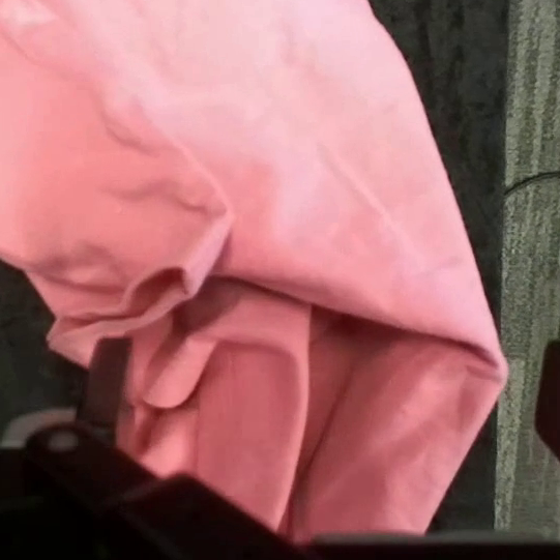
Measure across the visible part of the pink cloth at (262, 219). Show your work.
Physical size ≈ 13.1 cm
Edge pixels: (36, 290), (442, 163)
Size in pixels = sqrt((442 - 36)^2 + (290 - 163)^2) = 425 px
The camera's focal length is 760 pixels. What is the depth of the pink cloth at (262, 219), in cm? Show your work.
Depth = focal length * physical size / size in pixels = 760 * 13.1 / 425 = 23.4 cm
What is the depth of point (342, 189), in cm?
21.8
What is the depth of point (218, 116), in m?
0.216
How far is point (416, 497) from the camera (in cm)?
22.0
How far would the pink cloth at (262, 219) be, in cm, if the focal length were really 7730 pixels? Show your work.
Depth = focal length * physical size / size in pixels = 7730 * 13.1 / 425 = 238.3 cm
